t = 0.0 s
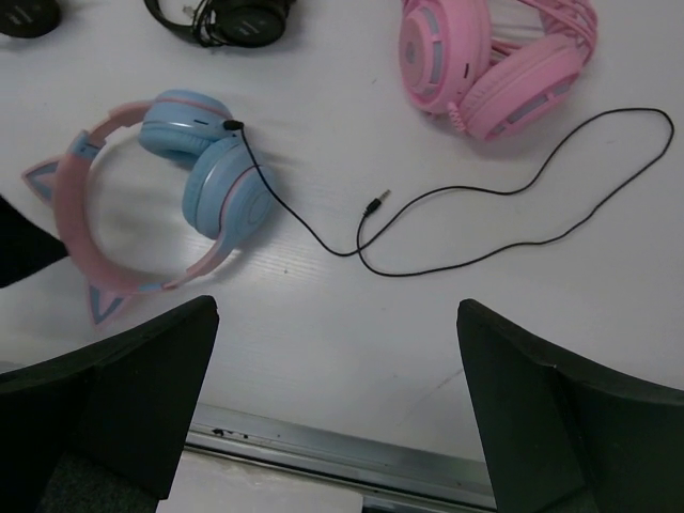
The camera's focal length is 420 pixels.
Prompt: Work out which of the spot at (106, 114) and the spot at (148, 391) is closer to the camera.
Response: The spot at (148, 391) sits closer.

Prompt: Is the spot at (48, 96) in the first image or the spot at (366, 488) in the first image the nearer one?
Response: The spot at (366, 488) in the first image, I think.

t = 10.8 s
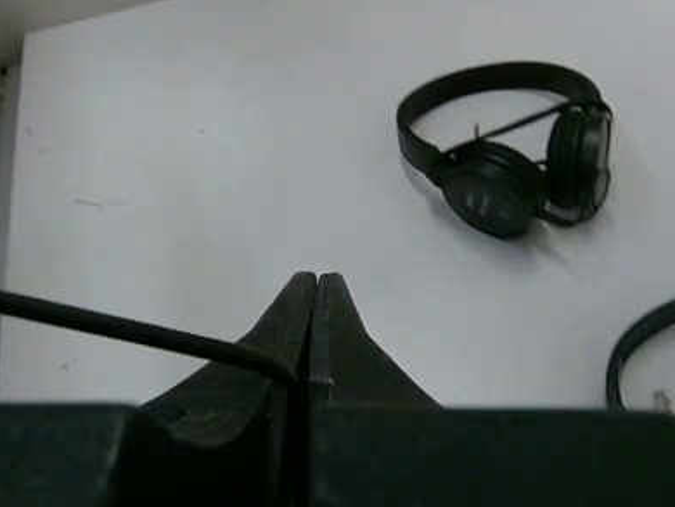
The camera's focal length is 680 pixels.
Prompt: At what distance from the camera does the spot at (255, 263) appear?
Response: Roughly 47.9 cm.

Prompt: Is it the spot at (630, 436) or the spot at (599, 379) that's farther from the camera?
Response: The spot at (599, 379) is further away.

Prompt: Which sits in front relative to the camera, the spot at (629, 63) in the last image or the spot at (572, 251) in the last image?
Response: The spot at (572, 251) in the last image sits closer.

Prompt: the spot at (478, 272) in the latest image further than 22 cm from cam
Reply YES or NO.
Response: YES

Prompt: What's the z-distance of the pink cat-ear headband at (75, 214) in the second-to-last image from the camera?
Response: Roughly 40.2 cm from the viewpoint.

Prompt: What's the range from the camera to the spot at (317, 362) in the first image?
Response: Depth: 38.9 cm.

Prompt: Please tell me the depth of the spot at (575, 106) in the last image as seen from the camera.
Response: Looks like 44.6 cm.

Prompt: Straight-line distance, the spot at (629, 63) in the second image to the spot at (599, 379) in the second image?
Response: Estimated: 29.3 cm.

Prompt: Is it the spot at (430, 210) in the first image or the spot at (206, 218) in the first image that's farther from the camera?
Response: Farther: the spot at (430, 210) in the first image

